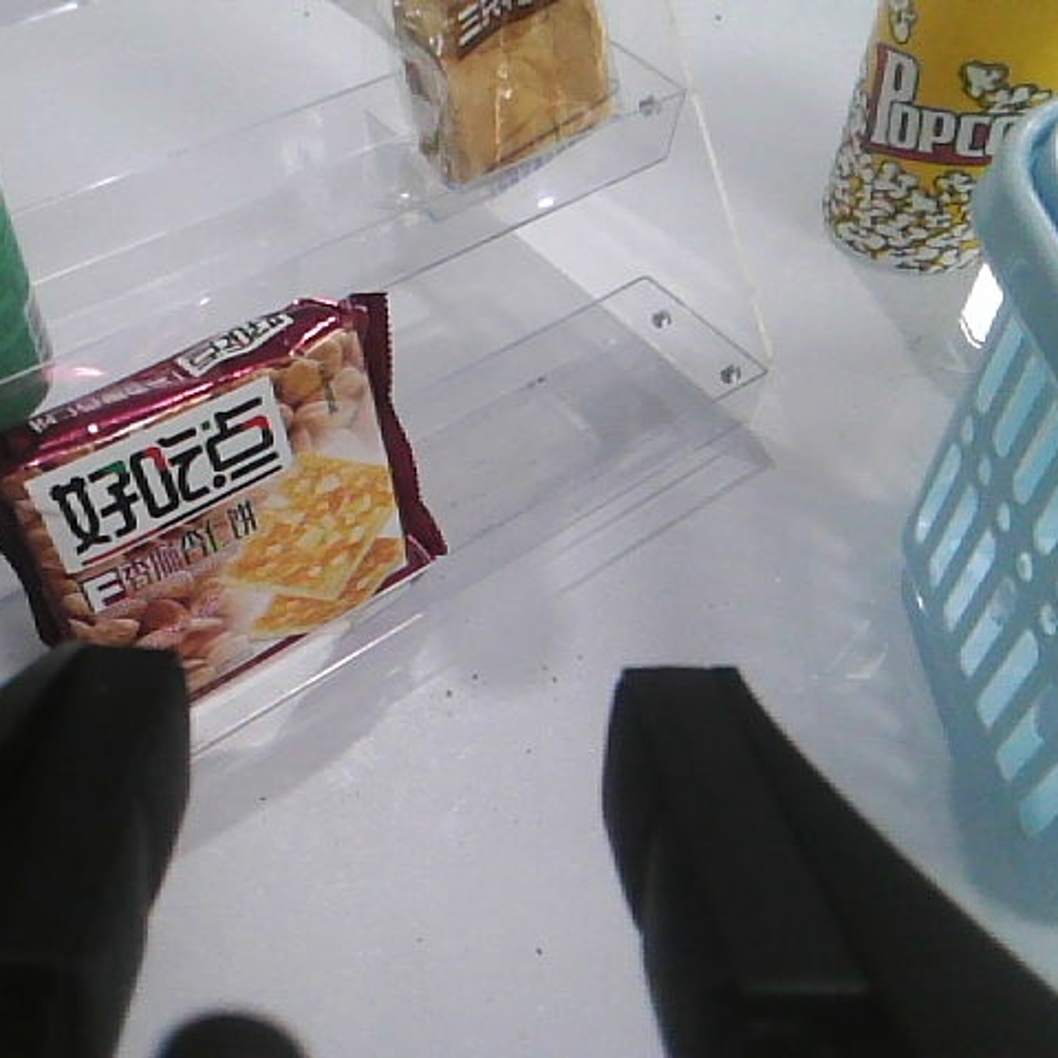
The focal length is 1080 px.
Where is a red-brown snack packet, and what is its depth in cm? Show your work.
Position in the image: (214, 505)
Opposite edges: (29, 594), (401, 427)
Size in the image = sqrt((401 - 29)**2 + (594 - 427)**2) = 408 px
Real size ~ 13.6 cm
Distance from the camera = focal length * real size / size in the image = 1080 * 13.6 / 408 = 36.0 cm
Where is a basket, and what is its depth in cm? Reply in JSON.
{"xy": [1012, 527], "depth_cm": 34.4}
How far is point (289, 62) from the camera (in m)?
0.686
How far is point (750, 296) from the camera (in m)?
0.550
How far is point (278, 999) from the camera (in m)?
0.339
